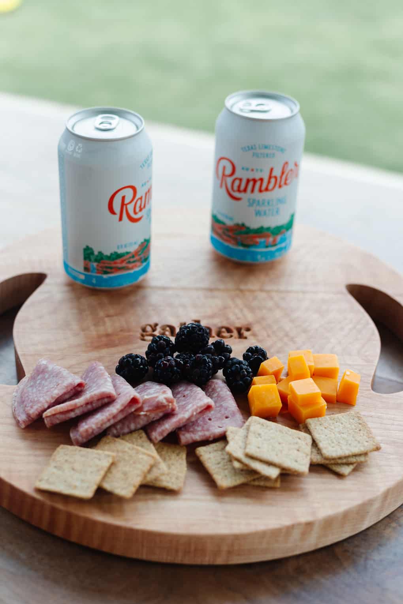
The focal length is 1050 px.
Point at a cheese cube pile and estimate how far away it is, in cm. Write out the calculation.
Location: (301, 386)
Opposite edges: (247, 394), (360, 377)
Span in pixels = sqrt((360 - 247)^2 + (394 - 377)^2) = 114 px
True span ≈ 7.3 cm
Distance = focal length * true span / span in pixels = 1050 * 7.3 / 114 = 67.2 cm
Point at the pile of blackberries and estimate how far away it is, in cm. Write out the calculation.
Location: (192, 361)
Opposite edges: (119, 359), (263, 361)
Span in pixels = sqrt((263 - 119)^2 + (361 - 359)^2) = 144 px
True span ≈ 9.3 cm
Distance = focal length * true span / span in pixels = 1050 * 9.3 / 144 = 67.8 cm
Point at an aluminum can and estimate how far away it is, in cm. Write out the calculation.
Location: (105, 197)
Opposite edges: (105, 107), (107, 288)
Span in pixels = sqrt((107 - 105)^2 + (288 - 107)^2) = 181 px
True span ≈ 12.6 cm
Distance = focal length * true span / span in pixels = 1050 * 12.6 / 181 = 73.1 cm
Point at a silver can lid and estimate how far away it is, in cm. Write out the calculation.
Location: (105, 124)
Opposite edges: (66, 124), (144, 123)
Span in pixels = sqrt((144 - 66)^2 + (124 - 123)^2) = 78 px
True span ≈ 5.4 cm
Distance = focal length * true span / span in pixels = 1050 * 5.4 / 78 = 72.7 cm
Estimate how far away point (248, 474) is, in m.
0.611
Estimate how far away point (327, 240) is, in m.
0.854
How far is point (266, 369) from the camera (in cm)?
68.0
